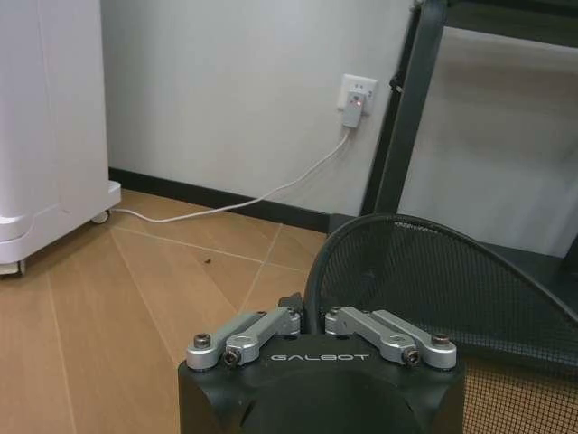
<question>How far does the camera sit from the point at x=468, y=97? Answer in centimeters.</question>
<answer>around 84.9 cm</answer>
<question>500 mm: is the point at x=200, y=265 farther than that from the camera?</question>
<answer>yes</answer>
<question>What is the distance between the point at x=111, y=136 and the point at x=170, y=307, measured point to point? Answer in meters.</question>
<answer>around 0.650 m</answer>
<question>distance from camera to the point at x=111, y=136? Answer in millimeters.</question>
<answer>around 1048 mm</answer>
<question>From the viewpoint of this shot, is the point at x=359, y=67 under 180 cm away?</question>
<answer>yes</answer>
